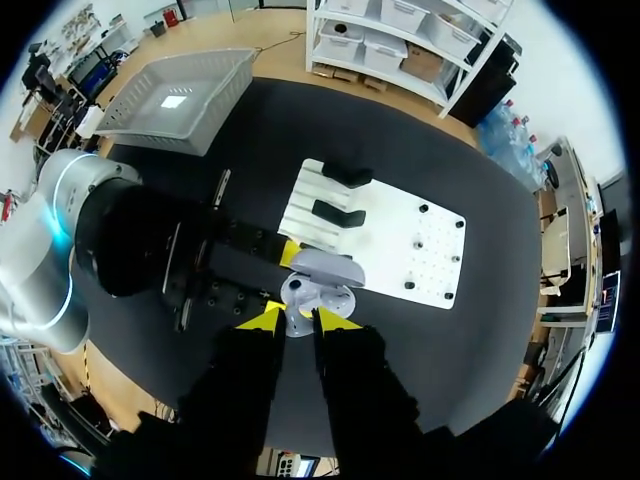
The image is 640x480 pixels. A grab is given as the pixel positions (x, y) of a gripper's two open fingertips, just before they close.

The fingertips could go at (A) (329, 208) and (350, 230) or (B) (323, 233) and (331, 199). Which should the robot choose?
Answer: B

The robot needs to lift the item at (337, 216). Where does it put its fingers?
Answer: [[331, 232], [339, 204]]

